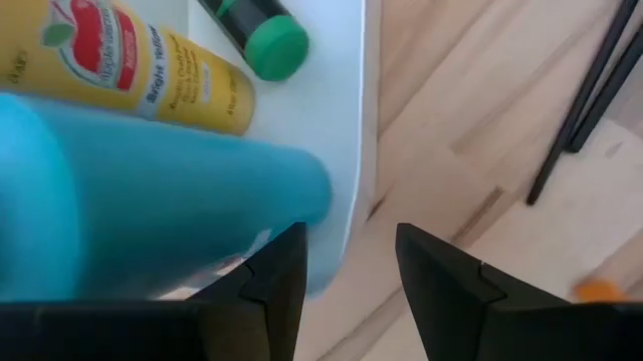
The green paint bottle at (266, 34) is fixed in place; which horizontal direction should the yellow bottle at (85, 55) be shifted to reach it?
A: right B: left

A

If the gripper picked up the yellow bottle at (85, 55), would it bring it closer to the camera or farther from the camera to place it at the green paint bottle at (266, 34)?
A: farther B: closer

A

